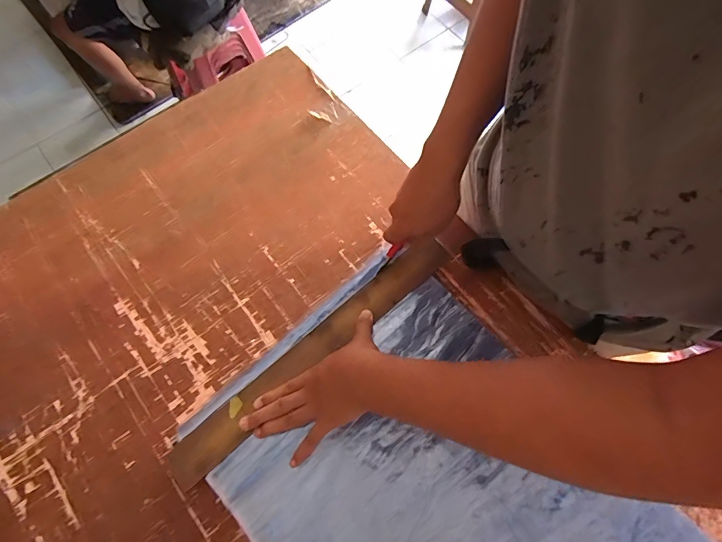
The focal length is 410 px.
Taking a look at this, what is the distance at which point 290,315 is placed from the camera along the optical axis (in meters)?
0.565

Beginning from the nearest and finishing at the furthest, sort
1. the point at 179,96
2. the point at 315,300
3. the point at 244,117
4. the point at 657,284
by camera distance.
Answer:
1. the point at 657,284
2. the point at 315,300
3. the point at 244,117
4. the point at 179,96

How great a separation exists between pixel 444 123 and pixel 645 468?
358mm

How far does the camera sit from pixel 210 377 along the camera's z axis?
1.759ft

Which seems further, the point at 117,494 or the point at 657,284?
the point at 117,494

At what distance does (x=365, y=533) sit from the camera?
0.461m

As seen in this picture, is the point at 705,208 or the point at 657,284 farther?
the point at 657,284

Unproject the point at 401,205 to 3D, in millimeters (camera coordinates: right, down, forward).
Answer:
(50, -80, 505)

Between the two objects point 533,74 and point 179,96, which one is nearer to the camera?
point 533,74

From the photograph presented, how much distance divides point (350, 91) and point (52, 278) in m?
1.607

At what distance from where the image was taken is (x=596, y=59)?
0.734ft

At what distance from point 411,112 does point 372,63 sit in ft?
1.196

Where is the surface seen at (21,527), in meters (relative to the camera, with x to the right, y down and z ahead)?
(-0.392, 0.296, 0.472)

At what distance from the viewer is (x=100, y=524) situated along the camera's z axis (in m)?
0.474

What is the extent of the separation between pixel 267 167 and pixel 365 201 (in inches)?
6.52

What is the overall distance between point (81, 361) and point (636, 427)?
609 mm

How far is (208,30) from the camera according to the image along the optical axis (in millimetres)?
1184

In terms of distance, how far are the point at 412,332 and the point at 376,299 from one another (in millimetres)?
65

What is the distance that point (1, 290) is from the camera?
56.9 cm

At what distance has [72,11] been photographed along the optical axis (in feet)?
4.053

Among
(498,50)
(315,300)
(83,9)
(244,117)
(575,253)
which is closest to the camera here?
(575,253)

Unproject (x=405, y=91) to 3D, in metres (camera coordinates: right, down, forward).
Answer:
(0.213, -0.849, 1.940)

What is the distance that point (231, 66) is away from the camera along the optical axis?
1.507m
